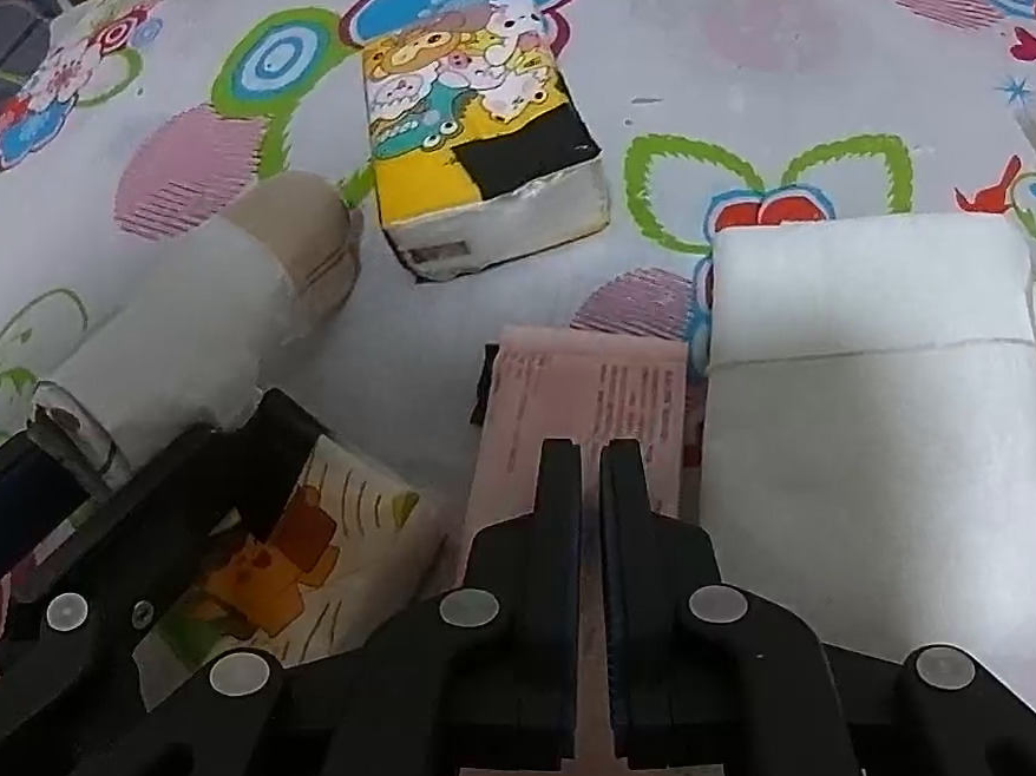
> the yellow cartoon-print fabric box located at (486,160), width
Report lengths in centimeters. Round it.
I'd say 5 cm.
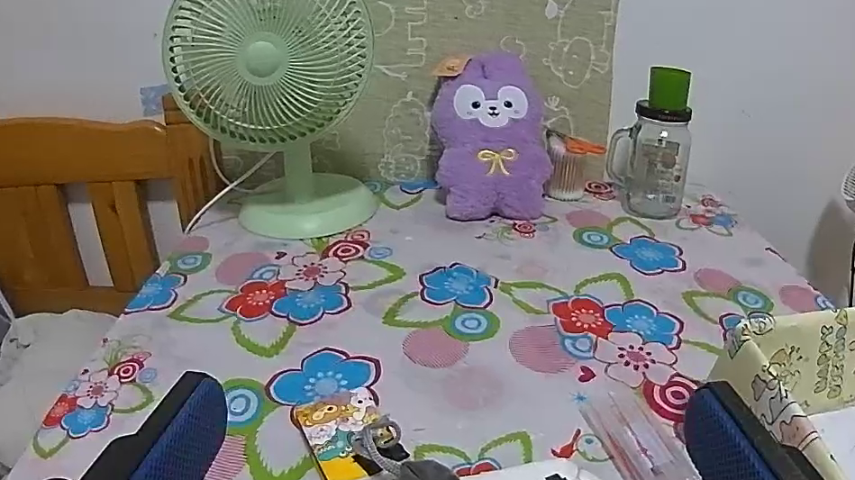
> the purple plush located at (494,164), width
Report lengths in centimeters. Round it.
I'd say 13 cm.
